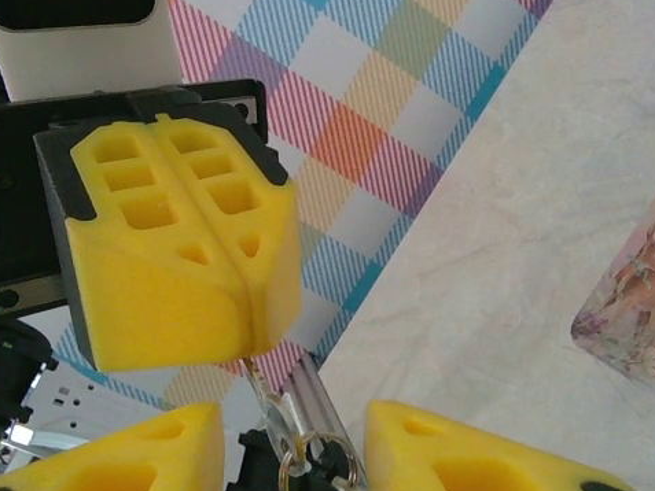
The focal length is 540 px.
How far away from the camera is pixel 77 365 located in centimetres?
68.4

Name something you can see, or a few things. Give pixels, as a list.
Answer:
- small silver key (283,410)

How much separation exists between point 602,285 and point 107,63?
305 mm

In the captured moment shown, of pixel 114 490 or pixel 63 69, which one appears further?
pixel 63 69

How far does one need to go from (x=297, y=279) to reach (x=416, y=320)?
54.3 cm

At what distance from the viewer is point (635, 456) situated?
36.5 cm

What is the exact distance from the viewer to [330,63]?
75.7cm

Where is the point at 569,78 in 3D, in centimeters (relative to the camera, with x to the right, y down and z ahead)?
(27.0, -18.8, 61.9)

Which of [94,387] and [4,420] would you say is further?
[94,387]

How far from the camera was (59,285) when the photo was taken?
0.521ft

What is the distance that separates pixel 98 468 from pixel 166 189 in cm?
5.8

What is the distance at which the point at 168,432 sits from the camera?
0.079 metres

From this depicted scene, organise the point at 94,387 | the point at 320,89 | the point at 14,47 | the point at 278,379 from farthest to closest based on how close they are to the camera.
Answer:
the point at 278,379
the point at 320,89
the point at 94,387
the point at 14,47

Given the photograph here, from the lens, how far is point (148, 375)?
0.799 meters

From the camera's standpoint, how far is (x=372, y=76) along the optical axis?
777 millimetres

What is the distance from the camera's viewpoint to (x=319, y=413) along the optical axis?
0.727m

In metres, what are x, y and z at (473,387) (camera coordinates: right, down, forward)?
(0.134, 0.131, 0.516)

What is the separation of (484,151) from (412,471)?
67.4cm
